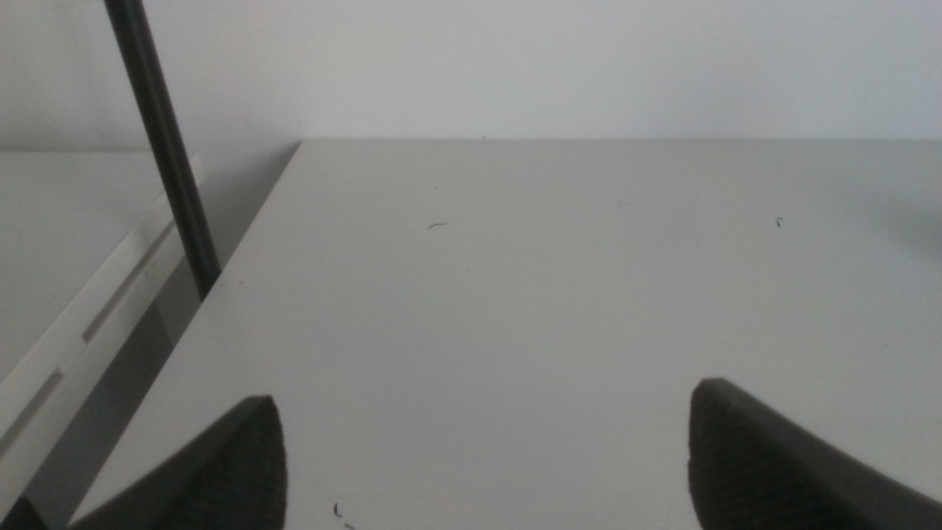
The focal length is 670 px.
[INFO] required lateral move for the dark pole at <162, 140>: left
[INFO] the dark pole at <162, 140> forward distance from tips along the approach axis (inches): 12.4
